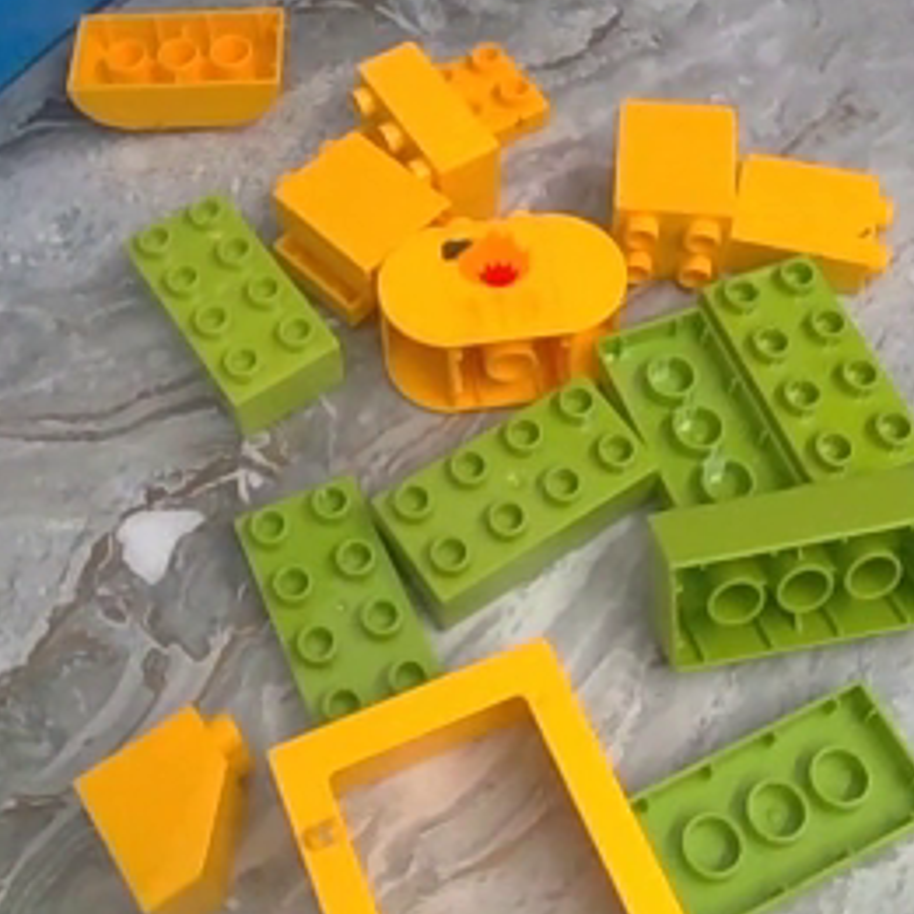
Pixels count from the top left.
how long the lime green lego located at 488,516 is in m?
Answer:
0.065 m
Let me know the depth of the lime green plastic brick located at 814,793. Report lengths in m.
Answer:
0.294 m
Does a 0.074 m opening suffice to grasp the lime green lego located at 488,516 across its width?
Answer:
yes
